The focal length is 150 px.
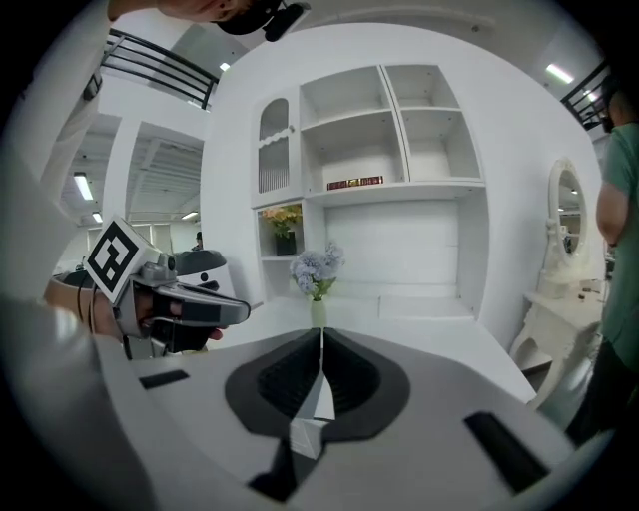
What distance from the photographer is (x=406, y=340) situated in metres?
0.416

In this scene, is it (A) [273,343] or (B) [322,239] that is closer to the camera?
(A) [273,343]

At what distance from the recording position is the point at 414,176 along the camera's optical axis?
43.8 centimetres

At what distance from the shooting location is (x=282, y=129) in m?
0.585

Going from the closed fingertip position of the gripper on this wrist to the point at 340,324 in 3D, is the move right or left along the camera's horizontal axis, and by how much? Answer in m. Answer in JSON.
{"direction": "right", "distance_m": 0.081}

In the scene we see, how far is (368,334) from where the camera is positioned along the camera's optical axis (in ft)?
1.564

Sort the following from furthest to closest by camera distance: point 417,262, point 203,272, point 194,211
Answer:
point 194,211 > point 203,272 > point 417,262

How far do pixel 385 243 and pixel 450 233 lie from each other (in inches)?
13.25

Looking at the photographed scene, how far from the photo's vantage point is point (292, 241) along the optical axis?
2.525 ft

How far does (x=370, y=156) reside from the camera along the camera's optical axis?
688 millimetres

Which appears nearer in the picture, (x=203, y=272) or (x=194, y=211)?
(x=203, y=272)

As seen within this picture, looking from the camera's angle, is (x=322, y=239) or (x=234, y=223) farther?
(x=234, y=223)

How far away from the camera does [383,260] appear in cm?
74.8

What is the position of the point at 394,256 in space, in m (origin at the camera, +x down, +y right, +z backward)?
(0.006, 0.371, -0.725)

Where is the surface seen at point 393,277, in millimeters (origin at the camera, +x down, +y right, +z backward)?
(115, 373, -737)

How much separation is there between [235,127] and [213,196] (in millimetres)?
672

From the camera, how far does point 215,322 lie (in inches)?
5.29

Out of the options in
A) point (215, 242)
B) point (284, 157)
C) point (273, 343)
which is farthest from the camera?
point (215, 242)

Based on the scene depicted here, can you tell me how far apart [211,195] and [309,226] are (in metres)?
1.253

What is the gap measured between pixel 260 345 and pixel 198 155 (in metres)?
2.873

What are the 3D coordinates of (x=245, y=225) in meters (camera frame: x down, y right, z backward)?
(-0.233, -0.581, -1.059)

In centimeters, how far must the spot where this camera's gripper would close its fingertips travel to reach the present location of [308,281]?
28.4

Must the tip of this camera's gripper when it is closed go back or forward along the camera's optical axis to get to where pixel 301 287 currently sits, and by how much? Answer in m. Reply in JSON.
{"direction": "forward", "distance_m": 0.285}

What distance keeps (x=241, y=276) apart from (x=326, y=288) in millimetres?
975

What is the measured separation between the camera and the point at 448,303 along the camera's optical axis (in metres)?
0.566

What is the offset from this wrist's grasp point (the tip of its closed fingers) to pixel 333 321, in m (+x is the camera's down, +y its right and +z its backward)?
(0.215, 0.056, -0.476)

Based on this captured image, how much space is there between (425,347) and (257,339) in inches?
22.08
